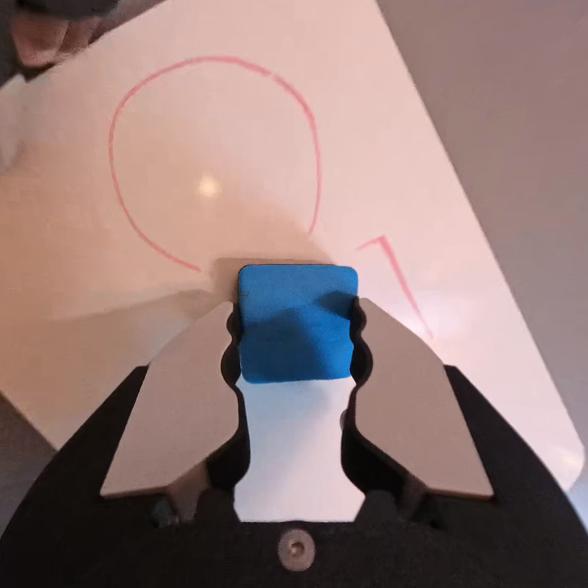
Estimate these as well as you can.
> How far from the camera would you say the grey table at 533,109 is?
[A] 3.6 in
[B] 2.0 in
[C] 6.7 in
C
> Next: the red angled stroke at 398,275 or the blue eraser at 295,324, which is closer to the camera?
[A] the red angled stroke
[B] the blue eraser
B
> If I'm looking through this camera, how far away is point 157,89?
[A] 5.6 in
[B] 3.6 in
A
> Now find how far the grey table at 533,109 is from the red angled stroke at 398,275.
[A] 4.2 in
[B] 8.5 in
A
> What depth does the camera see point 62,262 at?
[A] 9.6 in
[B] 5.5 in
B
